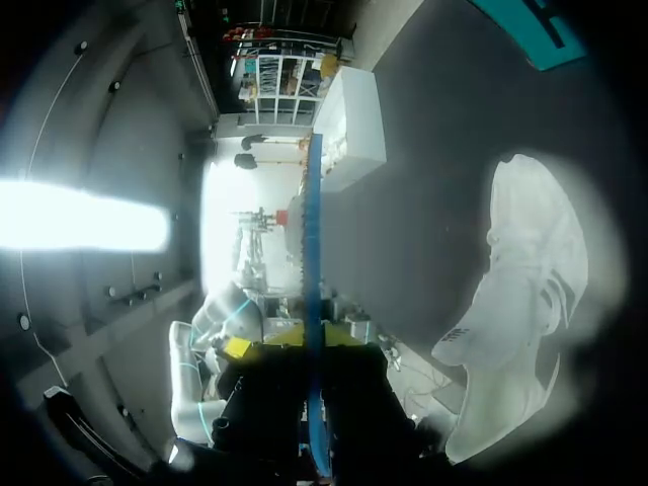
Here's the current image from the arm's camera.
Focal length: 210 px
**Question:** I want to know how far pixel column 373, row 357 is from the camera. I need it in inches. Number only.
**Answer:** 3.0

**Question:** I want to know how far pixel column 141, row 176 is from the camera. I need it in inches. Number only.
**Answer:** 96.7

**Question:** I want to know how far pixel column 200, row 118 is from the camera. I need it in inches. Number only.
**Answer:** 150.7

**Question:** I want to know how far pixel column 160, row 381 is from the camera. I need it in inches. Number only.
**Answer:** 96.6

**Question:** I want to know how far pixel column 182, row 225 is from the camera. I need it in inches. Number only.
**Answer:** 165.4

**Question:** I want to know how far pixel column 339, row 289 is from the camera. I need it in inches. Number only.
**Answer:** 32.6

